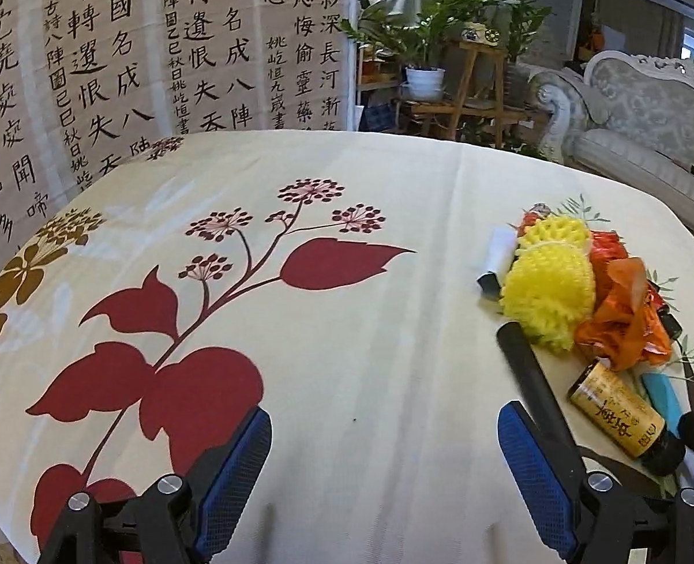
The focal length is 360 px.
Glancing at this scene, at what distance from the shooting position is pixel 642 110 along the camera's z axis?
1.372 metres

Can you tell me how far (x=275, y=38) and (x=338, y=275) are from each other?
3.185 feet

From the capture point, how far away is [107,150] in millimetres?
706

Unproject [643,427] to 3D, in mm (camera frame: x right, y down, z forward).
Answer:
(131, 61, 105)

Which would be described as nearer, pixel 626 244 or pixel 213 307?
pixel 213 307

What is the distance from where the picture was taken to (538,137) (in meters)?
1.579

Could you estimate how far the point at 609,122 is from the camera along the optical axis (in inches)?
61.73

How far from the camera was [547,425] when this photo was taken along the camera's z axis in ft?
0.417

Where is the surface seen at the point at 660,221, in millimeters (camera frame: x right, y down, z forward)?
(375, -89, 300)

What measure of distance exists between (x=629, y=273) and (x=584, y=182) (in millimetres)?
328

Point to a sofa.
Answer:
(685, 129)

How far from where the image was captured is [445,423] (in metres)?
0.140

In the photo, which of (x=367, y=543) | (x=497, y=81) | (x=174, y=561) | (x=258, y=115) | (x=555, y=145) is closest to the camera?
(x=174, y=561)

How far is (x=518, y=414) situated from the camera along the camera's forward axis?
93 mm

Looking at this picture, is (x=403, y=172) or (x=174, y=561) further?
(x=403, y=172)

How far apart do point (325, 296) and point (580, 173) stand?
1.317 ft

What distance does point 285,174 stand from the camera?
0.340 m

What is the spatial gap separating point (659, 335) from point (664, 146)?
87.33 inches

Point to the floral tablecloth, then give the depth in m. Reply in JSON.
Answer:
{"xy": [356, 290], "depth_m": 0.205}

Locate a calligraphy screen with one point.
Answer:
[91,66]
